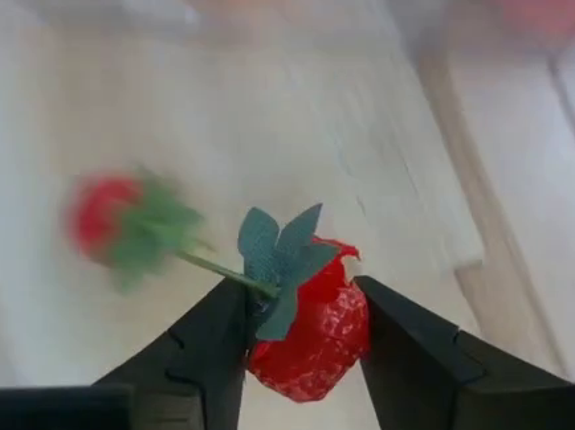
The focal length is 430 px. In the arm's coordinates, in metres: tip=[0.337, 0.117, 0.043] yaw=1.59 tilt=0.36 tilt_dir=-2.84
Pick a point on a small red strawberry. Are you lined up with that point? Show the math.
Small red strawberry: pixel (310, 342)
Where the gripper would land: (312, 295)
Offset right in the picture ≈ 0.000 m
Offset up in the picture ≈ -0.005 m
Picture right, in the arm's axes = (cos(yaw), sin(yaw)) = (cos(1.59), sin(1.59)) = (-0.019, 1.000)
Picture up, in the arm's axes = (-sin(yaw), cos(yaw)) = (-1.000, -0.019)
Move = offset right × picture right + offset up × picture up = 0.000 × (-0.019, 1.000) + (-0.005) × (-1.000, -0.019) = (0.005, 0.000) m
New position = tip + move = (0.337, 0.117) + (0.005, 0.000) = (0.342, 0.117) m
Distance to move = √(0.005² + 0.000²) = 0.005 m
Lined up (within 0.02 m)? 0.005 < 0.02, so yes
